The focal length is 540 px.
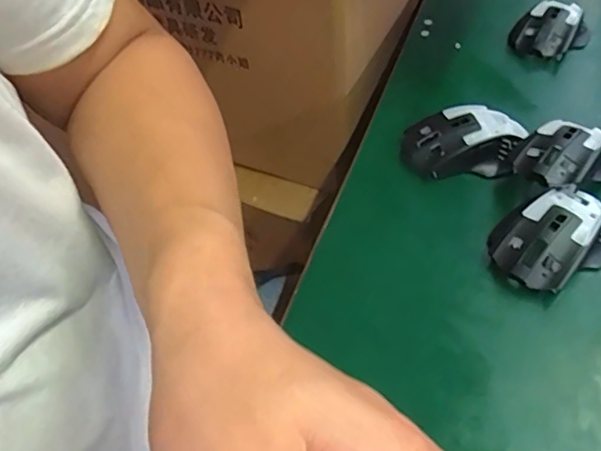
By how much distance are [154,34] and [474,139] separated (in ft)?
0.840

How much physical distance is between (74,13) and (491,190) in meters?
0.329

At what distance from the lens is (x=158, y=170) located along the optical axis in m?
0.280

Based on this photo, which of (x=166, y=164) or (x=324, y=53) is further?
(x=324, y=53)

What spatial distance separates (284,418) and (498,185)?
0.349 metres

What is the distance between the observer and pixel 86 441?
1.031 feet

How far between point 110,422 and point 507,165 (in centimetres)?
34.8

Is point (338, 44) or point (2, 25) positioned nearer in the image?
point (2, 25)

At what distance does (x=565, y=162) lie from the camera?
1.308 feet

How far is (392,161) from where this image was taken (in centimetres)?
50.2

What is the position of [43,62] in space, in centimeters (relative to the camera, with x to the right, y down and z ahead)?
(-12.8, -8.3, 30.1)

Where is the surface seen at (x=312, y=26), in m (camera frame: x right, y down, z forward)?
(0.016, -0.202, 0.554)

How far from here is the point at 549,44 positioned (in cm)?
54.2

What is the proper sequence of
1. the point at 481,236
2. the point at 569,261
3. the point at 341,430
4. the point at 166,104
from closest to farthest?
the point at 341,430 < the point at 166,104 < the point at 569,261 < the point at 481,236

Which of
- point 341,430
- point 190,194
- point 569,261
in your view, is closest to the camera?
point 341,430

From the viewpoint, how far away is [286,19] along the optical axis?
0.565 meters

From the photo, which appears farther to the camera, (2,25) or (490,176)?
(490,176)

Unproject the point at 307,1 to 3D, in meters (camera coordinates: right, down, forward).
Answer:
(0.010, -0.221, 0.538)

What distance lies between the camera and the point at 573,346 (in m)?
0.343

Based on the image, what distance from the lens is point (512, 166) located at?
428 mm

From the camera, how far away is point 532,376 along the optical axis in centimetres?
33.5

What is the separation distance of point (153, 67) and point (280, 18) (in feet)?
0.894

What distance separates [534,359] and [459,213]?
0.475ft
